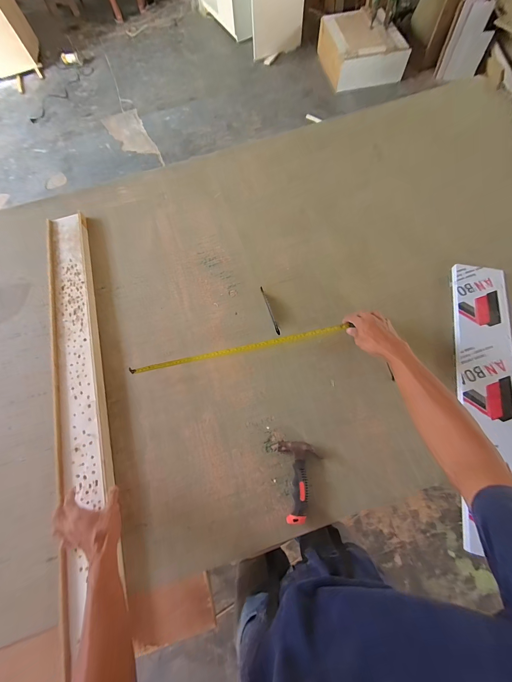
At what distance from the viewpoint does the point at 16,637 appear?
1.632 feet

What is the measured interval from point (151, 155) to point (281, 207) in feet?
5.56

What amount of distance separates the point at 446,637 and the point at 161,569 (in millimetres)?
504

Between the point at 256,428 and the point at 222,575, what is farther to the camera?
the point at 222,575

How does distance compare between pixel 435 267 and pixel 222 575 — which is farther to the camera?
pixel 222 575

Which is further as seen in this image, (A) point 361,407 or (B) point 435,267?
(B) point 435,267

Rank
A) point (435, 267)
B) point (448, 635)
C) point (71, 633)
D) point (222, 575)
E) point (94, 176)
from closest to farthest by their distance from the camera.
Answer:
point (448, 635) < point (71, 633) < point (435, 267) < point (222, 575) < point (94, 176)

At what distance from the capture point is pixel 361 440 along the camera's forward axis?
1.966 ft

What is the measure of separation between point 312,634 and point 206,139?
268.7 cm

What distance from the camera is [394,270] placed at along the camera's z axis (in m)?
0.74

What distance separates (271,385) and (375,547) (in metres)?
1.01

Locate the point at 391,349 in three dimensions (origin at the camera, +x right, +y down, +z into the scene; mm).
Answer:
(276, 17, 527)

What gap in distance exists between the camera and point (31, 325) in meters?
0.74

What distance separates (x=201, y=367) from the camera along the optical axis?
66.4 cm

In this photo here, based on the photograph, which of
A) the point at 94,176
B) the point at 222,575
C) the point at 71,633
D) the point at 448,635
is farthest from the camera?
the point at 94,176

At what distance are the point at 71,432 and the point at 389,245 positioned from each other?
986mm

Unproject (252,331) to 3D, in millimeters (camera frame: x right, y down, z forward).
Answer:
(-9, -26, 706)

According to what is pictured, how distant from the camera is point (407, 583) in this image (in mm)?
1071

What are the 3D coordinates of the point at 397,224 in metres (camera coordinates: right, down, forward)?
(0.427, -0.350, 0.778)

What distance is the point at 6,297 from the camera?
78.6cm

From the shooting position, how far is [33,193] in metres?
1.87

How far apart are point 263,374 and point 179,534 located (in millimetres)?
386

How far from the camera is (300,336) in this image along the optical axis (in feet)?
2.20
